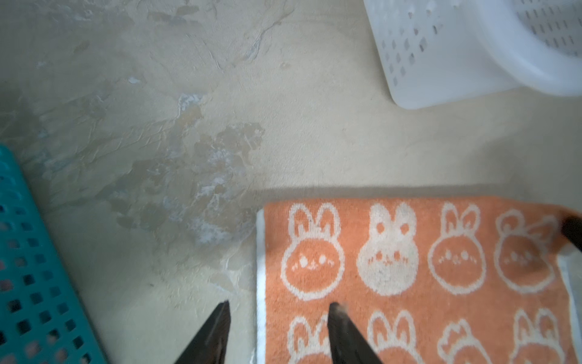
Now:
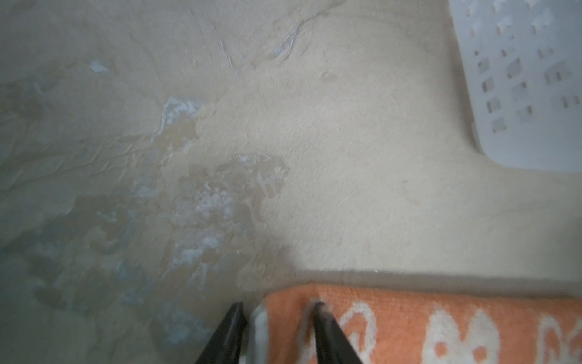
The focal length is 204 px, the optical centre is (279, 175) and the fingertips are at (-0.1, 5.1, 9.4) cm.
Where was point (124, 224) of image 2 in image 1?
[164, 175]
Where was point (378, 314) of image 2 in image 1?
[338, 208]
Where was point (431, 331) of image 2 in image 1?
[373, 215]
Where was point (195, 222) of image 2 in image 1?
[207, 169]
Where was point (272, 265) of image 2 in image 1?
[259, 191]
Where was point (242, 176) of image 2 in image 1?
[234, 138]
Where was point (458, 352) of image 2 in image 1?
[391, 228]
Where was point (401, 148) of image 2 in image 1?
[339, 107]
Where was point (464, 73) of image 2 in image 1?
[377, 49]
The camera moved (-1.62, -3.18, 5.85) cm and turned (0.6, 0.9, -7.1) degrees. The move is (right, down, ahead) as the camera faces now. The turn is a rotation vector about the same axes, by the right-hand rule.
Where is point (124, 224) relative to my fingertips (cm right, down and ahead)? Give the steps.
In image 1: (164, 175)
Lens distortion: small
Without the rotation = (164, 175) rotated by (-0.6, -0.9, 7.1) degrees = (161, 163)
Disparity in y = 163 - 224 = -61 px
Pixels from centre = 163 - 175 = -12 px
Depth = (focal length · move down - pixels from centre · move ahead) / disparity = (204 · (-3.18) - (-12) · 5.85) / (-61) = (-648.72 - (-70.2)) / (-61) = -578.52 / (-61) = 9.5 cm
Right of the camera ≈ -7.2 cm
Down from the camera ≈ 2.1 cm
Offset = (right, down, depth) - fingertips = (-7.2, 2.1, 9.5) - (-0.1, 5.1, 9.4) = (-7.1, -3.0, 0.1) cm
Between the fingers? no
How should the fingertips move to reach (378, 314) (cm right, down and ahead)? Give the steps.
In image 1: (338, 208)
Lens distortion: small
Without the rotation = (338, 208) rotated by (-0.6, -0.9, 7.1) degrees = (330, 217)
Disparity in y = 217 - 314 = -97 px
Pixels from centre = 217 - 175 = 42 px
Depth = (focal length · move down - pixels from centre · move ahead) / disparity = (204 · (-3.18) - 42 · 5.85) / (-97) = (-648.72 - 245.7) / (-97) = -894.42 / (-97) = 9.2 cm
Right of the camera ≈ 4.5 cm
Down from the camera ≈ 5.9 cm
Offset = (right, down, depth) - fingertips = (4.5, 5.9, 9.2) - (-0.1, 5.1, 9.4) = (4.6, 0.8, -0.2) cm
Between the fingers? maybe
